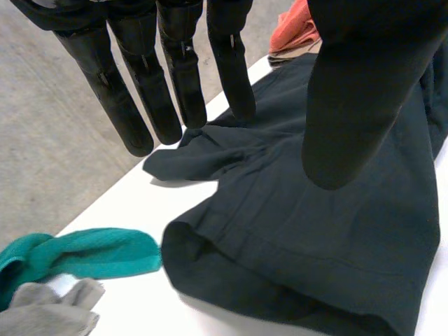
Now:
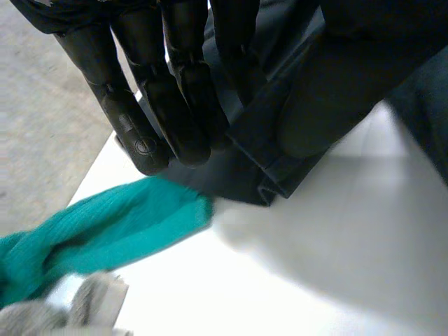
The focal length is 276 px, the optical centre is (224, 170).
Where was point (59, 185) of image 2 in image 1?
[73, 203]
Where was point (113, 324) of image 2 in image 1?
[90, 309]
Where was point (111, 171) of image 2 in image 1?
[115, 208]
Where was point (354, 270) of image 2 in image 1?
[200, 307]
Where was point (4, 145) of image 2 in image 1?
[48, 166]
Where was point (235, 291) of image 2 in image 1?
[156, 305]
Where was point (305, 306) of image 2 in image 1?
[178, 317]
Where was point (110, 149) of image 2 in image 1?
[119, 189]
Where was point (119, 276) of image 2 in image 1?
[101, 284]
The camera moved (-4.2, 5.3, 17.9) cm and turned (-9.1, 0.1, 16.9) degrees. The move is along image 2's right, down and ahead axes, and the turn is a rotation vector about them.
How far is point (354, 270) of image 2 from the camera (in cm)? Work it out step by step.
Match in image 1: (200, 307)
Lens distortion: small
Without the rotation = (200, 307) rotated by (9.1, -0.1, -16.9) degrees = (233, 258)
Disparity in x = 233 - 354 = -121 px
Pixels from centre = 233 - 224 = 9 px
Depth = (focal length · move right - pixels from centre · move ahead) / disparity = (276 · (-4.2) - 9 · 17.9) / (-121) = (-1159.2 - 161.1) / (-121) = -1320.3 / (-121) = 10.9 cm
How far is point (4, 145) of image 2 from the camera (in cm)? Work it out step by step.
Match in image 1: (48, 166)
Lens distortion: small
Without the rotation = (48, 166) rotated by (9.1, -0.1, -16.9) degrees = (47, 174)
Disparity in x = 47 - 4 = 43 px
Pixels from centre = 47 - 224 = -177 px
Depth = (focal length · move right - pixels from centre · move ahead) / disparity = (276 · (-4.2) - (-177) · 17.9) / 43 = (-1159.2 - (-3168.3)) / 43 = 2009.1 / 43 = 46.7 cm
